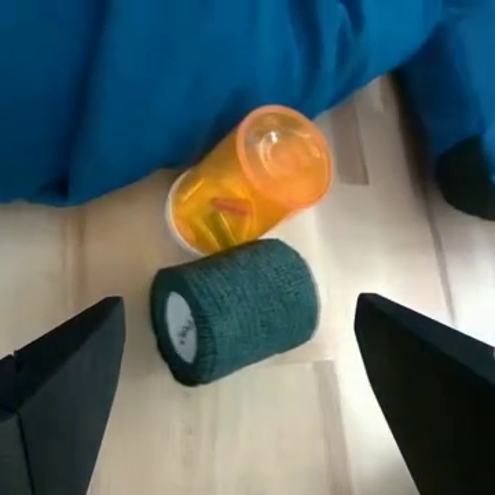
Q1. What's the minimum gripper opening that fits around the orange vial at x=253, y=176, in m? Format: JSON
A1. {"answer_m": 0.04}

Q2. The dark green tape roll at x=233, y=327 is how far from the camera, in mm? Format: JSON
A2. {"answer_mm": 149}

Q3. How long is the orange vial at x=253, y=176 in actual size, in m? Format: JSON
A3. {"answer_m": 0.07}

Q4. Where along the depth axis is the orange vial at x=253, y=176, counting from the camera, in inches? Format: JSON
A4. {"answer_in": 6}

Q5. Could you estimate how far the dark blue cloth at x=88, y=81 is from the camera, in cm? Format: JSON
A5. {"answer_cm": 13}

